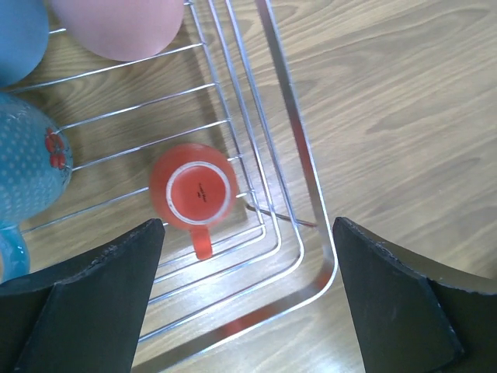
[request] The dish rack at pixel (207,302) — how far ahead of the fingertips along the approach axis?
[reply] 15 millimeters.
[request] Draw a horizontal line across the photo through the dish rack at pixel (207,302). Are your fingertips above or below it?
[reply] Above.
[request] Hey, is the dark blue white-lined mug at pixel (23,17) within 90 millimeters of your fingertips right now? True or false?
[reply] False.
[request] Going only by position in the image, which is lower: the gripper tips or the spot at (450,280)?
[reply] The spot at (450,280).
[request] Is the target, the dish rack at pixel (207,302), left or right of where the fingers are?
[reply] Left.
